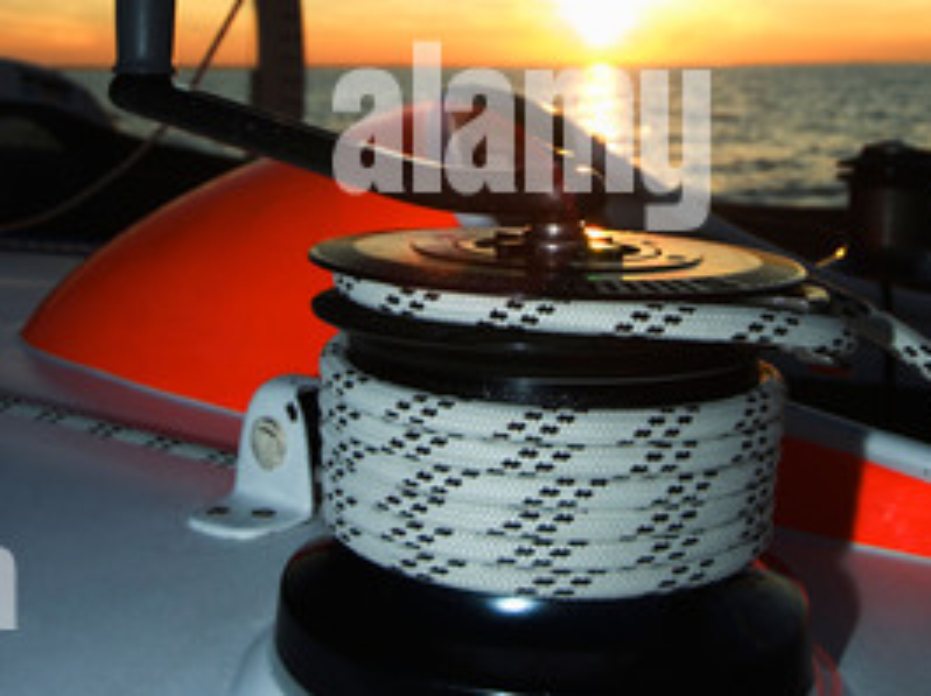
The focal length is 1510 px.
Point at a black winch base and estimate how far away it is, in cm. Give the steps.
Location: (544, 666)
Endpoints: (278, 652), (810, 680)
Span in the image = √((810 − 278)² + (680 − 652)²) = 533 px
Physical span ≈ 18.0 cm
Distance from the camera = focal length × physical span ÷ span in the image = 1510 × 18.0 ÷ 533 = 51.0 cm
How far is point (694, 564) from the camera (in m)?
0.536
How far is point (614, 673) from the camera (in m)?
0.502
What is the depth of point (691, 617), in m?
0.526
